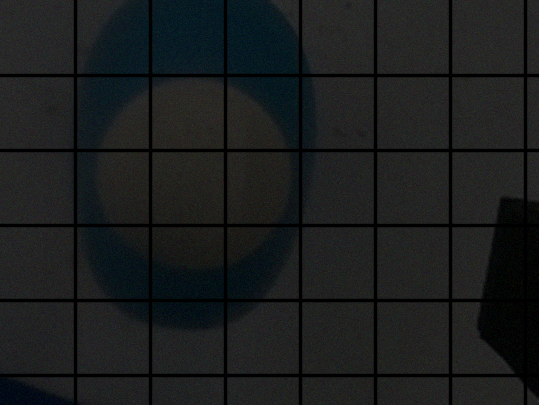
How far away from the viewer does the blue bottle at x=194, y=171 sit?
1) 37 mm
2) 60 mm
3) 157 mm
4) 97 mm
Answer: 4
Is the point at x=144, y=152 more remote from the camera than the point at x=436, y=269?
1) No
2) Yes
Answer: 1
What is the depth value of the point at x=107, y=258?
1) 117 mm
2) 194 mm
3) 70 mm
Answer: 1
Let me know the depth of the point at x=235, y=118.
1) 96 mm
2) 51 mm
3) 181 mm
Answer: 1
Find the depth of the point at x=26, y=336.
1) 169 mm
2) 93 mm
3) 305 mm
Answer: 3
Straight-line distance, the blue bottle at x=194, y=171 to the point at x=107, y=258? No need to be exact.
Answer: 32 mm
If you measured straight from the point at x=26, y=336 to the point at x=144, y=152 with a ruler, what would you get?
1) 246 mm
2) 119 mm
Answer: 1
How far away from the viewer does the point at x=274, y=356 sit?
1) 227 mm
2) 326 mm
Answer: 2
